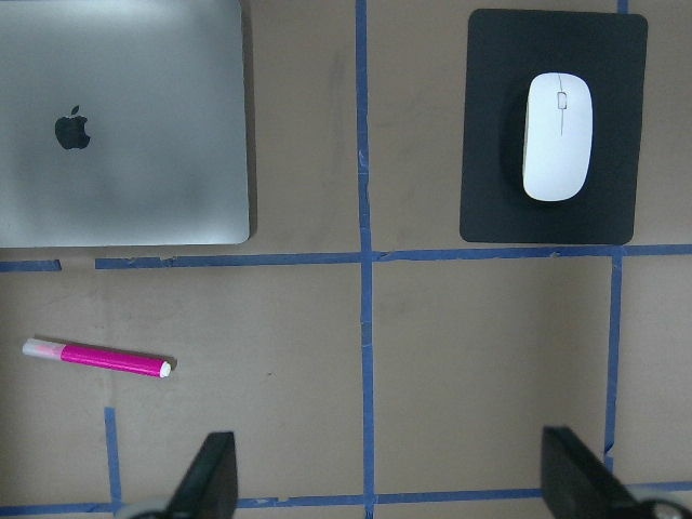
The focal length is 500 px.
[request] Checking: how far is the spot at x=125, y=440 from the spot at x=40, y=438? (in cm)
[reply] 8.2cm
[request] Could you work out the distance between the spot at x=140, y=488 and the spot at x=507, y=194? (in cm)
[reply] 45.2cm
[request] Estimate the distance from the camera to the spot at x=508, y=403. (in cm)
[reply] 49.0cm
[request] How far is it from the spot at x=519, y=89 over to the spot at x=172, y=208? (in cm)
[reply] 33.3cm
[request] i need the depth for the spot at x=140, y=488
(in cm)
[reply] 49.0cm
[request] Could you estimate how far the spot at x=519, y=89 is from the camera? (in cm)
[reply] 45.7cm
